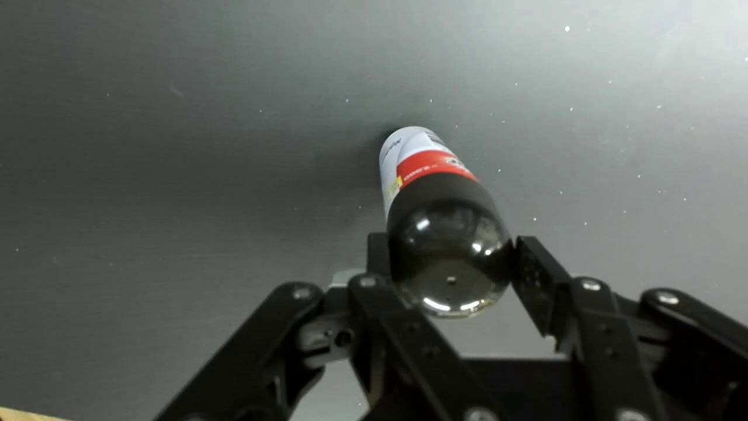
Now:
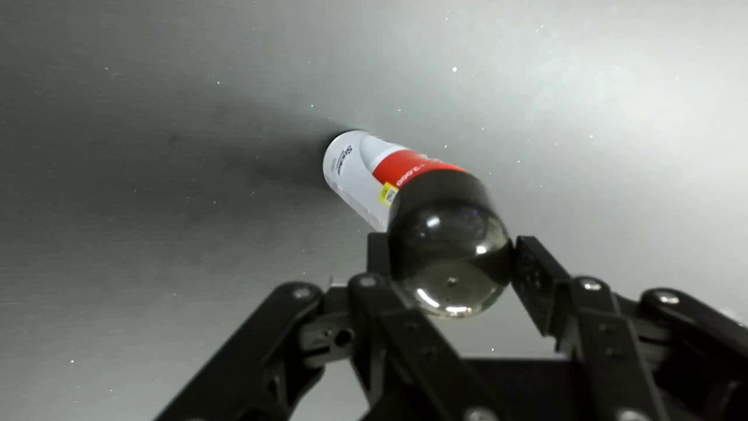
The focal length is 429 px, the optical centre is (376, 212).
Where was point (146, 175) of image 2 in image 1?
[303, 194]
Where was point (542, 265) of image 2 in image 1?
on the gripper
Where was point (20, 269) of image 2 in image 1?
[223, 288]
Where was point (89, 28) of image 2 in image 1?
[243, 82]
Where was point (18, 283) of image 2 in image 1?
[223, 299]
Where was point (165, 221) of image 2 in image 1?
[323, 231]
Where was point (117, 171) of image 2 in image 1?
[280, 195]
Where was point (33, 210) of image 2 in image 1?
[225, 238]
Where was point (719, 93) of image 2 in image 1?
out of view
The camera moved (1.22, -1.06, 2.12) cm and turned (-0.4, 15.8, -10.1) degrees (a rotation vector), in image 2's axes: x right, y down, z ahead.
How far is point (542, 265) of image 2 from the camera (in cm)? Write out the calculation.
Match in image 1: it moves with the camera, so can't triangulate
Estimated depth ≈ 14.0 cm
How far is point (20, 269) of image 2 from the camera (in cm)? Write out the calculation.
Match in image 1: (223, 288)
Lens distortion: small
Without the rotation = (223, 288) rotated by (0.4, -15.8, 10.1) degrees = (58, 253)
Disparity in x = 58 − 20 = 38 px
Pixels from centre = 58 − 376 = -318 px
Depth = (focal length × move right − pixels from centre × move ahead) / disparity = (429 × 1.22 − (-318) × 2.12) / 38 = (523.38 − (-674.16)) / 38 = 1197.54 / 38 = 31.5 cm
